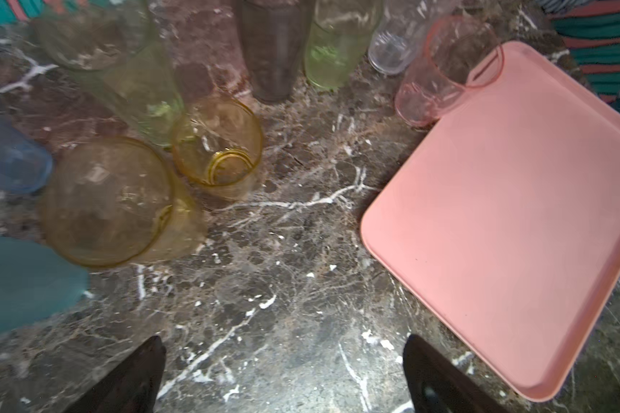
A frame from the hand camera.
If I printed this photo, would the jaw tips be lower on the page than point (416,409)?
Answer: no
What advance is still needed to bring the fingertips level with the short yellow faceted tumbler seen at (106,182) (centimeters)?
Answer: 10.0 centimeters
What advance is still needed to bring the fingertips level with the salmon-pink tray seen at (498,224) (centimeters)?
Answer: 20.5 centimeters
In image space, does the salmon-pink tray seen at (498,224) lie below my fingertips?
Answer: no
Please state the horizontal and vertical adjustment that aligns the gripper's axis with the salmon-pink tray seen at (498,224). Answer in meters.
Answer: right: 0.282 meters; down: 0.068 meters
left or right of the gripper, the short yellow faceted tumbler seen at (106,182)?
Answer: left
